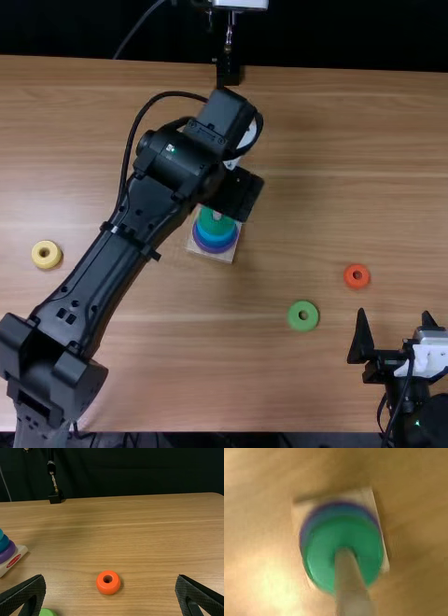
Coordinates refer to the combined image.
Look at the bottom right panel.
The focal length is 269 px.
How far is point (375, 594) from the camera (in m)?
0.288
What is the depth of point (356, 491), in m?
0.262
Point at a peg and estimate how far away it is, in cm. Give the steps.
Position in the image: (351, 588)
Edge pixels: (334, 596), (364, 584)
Span in pixels = sqrt((364 - 334)**2 + (596 - 584)**2) = 32 px
Physical span ~ 1.4 cm
Distance from the camera = focal length * physical span / span in pixels = 269 * 1.4 / 32 = 11.8 cm
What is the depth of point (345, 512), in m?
0.205
